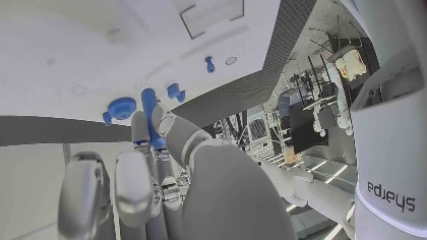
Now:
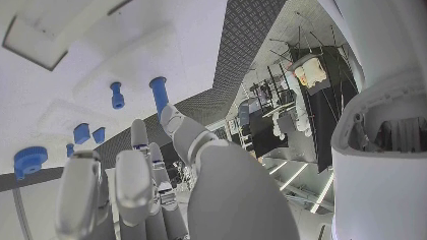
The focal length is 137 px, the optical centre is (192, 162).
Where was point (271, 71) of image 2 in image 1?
[312, 62]
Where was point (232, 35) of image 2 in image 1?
[277, 32]
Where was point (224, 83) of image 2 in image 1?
[270, 67]
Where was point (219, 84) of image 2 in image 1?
[267, 67]
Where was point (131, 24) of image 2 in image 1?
[226, 24]
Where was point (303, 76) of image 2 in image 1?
[344, 68]
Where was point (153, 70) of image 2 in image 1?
[228, 52]
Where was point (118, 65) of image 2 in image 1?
[212, 45]
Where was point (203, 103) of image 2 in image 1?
[253, 83]
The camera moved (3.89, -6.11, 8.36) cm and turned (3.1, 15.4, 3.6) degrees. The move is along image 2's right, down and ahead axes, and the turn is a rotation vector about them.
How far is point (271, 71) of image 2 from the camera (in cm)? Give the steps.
Same point in image 1: (312, 62)
Lens distortion: too large to triangulate
Estimated depth ~ 203.1 cm
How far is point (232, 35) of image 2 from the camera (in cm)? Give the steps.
Same point in image 1: (277, 32)
Lens distortion: too large to triangulate
Estimated depth ~ 12.9 cm
